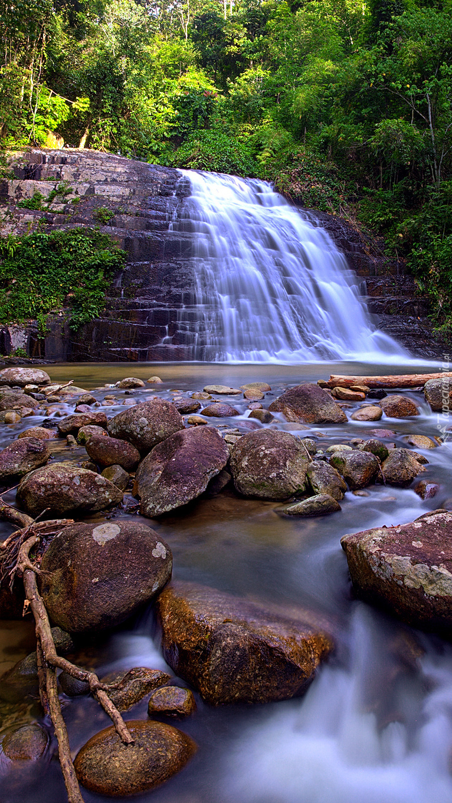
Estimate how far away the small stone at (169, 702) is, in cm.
166.5
